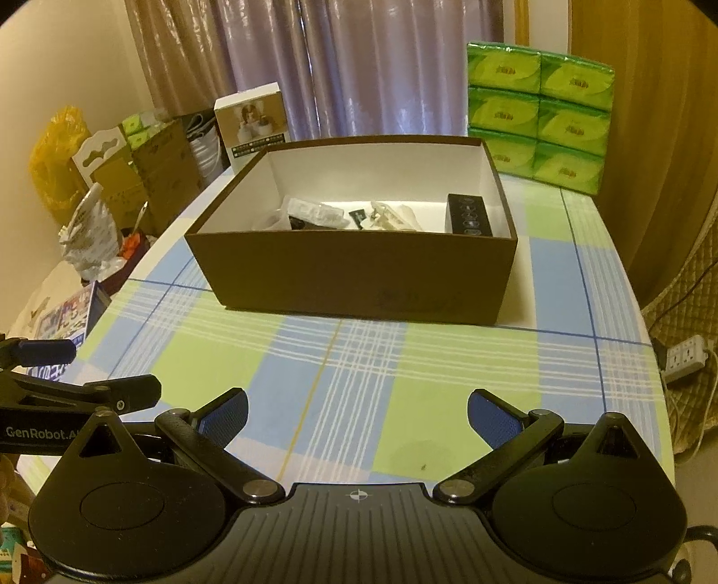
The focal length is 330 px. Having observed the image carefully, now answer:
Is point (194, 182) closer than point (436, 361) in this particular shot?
No

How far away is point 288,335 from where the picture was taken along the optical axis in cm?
38.0

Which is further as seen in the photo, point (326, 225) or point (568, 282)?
point (326, 225)

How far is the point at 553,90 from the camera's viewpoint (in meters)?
0.400

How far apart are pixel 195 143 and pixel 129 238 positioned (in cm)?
59.8

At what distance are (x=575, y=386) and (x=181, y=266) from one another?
0.575 metres

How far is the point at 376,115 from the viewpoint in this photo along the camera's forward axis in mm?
1380

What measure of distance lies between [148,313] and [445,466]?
0.447 m

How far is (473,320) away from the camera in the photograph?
34.9 centimetres

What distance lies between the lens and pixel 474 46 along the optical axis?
41.7cm

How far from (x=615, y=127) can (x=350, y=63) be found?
45.32 inches

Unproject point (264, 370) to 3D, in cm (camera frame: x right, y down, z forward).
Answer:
(-10.3, 6.4, 35.2)

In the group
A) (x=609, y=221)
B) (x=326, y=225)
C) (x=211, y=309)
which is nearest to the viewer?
(x=211, y=309)

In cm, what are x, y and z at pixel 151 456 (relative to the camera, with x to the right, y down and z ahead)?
(-5.9, 4.2, 7.7)

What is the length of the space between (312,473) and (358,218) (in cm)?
35.9

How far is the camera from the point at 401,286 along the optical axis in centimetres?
33.0

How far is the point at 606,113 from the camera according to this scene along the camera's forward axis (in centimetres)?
37.1

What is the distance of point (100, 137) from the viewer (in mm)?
1041

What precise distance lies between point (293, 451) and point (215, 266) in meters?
0.220

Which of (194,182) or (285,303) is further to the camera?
(194,182)

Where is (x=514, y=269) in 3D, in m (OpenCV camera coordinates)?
(0.201, -0.053, 0.400)

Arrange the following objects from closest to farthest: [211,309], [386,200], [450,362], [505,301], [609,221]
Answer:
1. [450,362]
2. [505,301]
3. [211,309]
4. [386,200]
5. [609,221]

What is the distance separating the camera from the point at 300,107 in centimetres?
136.2
